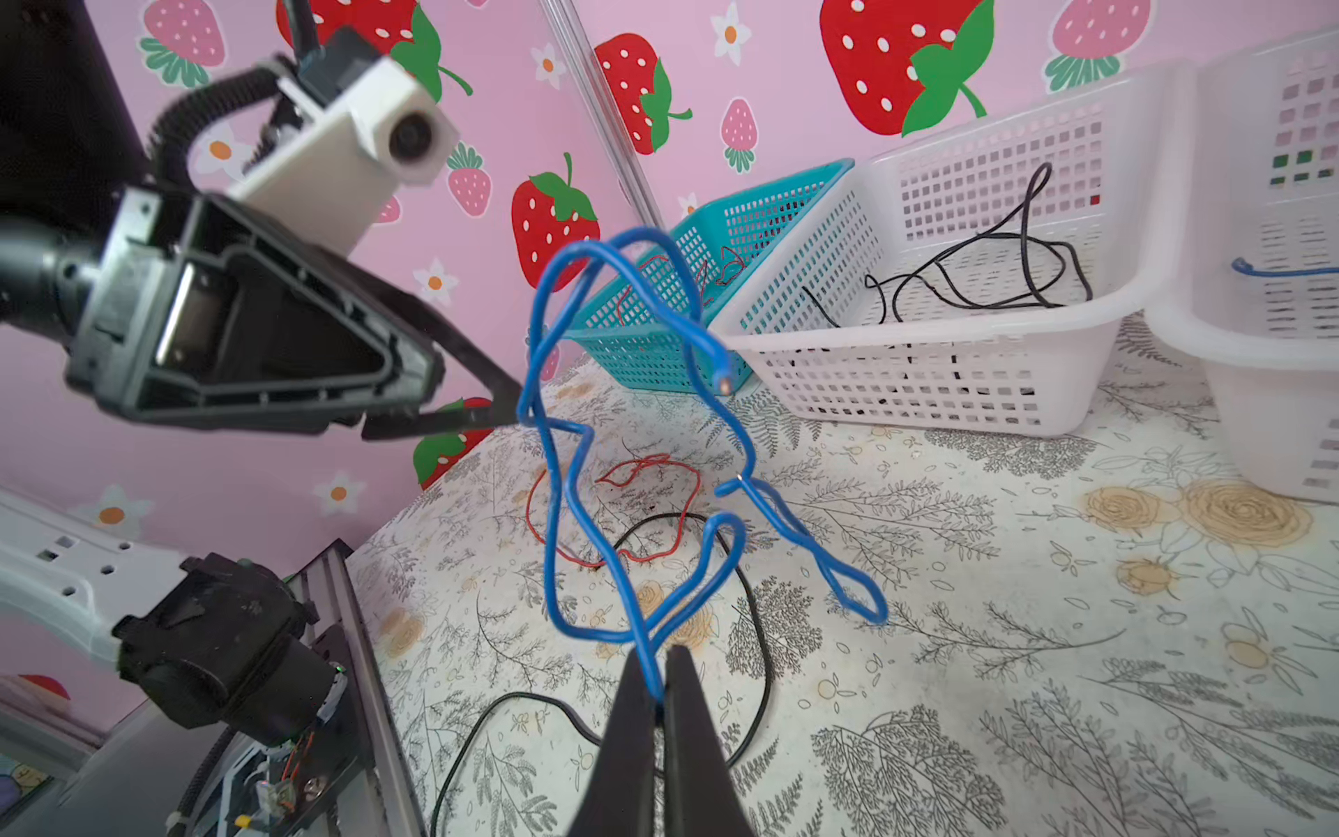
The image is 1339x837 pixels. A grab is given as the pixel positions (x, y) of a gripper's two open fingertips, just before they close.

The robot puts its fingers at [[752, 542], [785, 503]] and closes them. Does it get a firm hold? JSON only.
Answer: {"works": true}

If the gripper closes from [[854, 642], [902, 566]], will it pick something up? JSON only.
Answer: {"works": false, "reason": "slips"}

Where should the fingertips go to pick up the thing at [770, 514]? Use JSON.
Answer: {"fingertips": [[769, 568], [802, 525]]}

